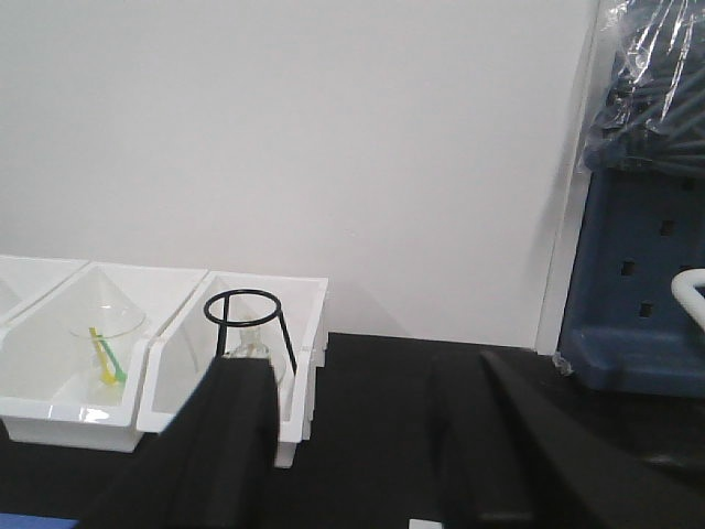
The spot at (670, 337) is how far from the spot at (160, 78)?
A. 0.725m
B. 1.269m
A
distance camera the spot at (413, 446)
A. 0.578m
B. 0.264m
A
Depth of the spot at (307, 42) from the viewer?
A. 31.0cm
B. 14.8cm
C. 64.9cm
C
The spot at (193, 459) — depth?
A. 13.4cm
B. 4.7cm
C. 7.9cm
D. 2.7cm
C
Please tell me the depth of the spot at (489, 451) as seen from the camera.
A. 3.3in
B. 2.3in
A
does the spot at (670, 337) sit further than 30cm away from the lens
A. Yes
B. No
A
